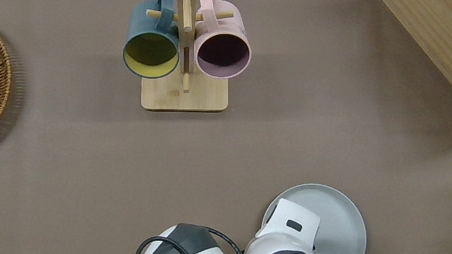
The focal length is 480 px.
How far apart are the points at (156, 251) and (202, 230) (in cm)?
6.4
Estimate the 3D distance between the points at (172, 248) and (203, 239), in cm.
4.3
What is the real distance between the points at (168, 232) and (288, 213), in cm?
18.2
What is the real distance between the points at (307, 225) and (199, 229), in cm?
16.9
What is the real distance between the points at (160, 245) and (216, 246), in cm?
7.2
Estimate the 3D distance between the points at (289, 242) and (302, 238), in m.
0.119
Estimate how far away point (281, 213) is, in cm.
66.5
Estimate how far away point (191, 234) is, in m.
0.566
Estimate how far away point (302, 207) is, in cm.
67.1
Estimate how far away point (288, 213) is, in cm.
66.6
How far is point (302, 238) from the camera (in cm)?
65.5
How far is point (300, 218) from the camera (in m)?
0.664
